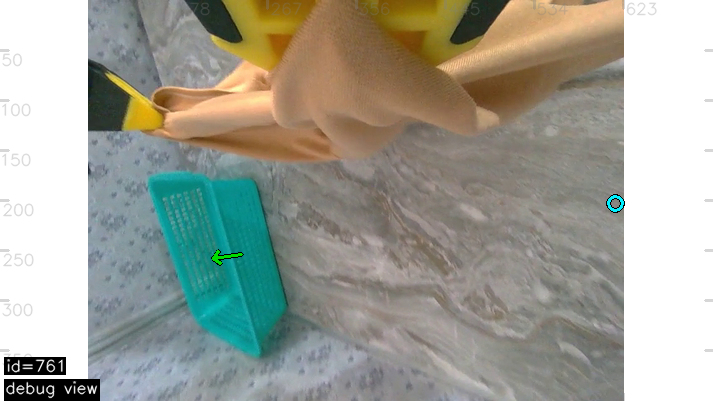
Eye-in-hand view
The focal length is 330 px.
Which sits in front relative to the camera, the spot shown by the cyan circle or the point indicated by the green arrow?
spot shown by the cyan circle
